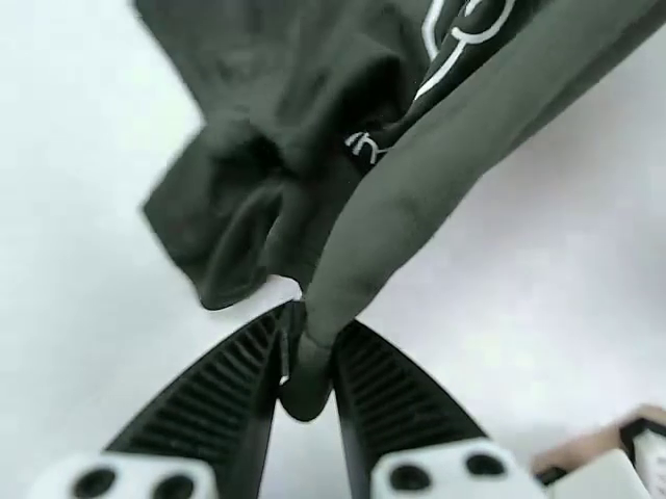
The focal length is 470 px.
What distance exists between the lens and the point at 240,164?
246 mm

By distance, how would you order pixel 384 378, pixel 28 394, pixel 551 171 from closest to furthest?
1. pixel 384 378
2. pixel 551 171
3. pixel 28 394

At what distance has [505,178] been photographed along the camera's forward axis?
0.782 feet

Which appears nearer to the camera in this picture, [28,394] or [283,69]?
[283,69]

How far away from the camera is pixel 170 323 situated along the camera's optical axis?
0.30 m

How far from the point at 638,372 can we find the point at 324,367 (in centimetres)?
21.1

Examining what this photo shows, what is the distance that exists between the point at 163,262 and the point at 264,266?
0.07 m

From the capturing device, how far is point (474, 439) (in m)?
0.08

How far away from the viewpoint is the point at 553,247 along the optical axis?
242mm

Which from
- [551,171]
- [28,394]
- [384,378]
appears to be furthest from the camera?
[28,394]

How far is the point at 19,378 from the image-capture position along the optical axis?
1.091 ft

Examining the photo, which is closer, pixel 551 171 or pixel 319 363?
pixel 319 363

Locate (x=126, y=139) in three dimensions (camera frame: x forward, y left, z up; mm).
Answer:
(273, 119, 64)

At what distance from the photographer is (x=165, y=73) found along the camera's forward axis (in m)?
0.26

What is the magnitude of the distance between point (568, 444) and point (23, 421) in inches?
14.38

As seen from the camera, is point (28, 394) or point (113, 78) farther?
point (28, 394)

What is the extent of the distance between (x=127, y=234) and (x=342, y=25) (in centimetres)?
17.5

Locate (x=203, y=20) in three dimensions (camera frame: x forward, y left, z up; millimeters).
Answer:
(248, 68, 121)

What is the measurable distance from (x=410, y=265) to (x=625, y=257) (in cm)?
10.6

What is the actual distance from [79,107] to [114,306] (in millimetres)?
123

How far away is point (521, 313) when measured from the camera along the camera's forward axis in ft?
0.83

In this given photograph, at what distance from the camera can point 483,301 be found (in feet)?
0.84

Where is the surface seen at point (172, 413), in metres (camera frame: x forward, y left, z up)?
(0.089, 0.030, -0.031)
